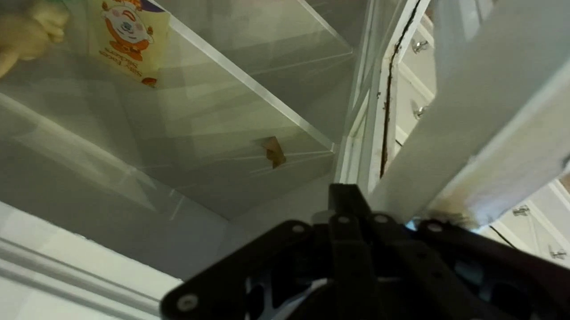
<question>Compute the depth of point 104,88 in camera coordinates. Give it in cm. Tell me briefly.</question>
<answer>The camera sees point 104,88 at a depth of 55.2 centimeters.</answer>
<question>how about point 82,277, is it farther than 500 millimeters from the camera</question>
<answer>no</answer>
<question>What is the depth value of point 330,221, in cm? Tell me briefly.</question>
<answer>Point 330,221 has a depth from the camera of 12.5 centimeters.</answer>
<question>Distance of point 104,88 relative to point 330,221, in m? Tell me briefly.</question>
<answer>Point 330,221 and point 104,88 are 0.557 meters apart.</answer>
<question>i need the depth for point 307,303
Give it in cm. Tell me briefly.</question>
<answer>In camera coordinates, point 307,303 has a depth of 8.8 centimeters.</answer>
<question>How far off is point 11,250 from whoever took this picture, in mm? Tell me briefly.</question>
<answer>Point 11,250 is at a depth of 218 millimeters.</answer>
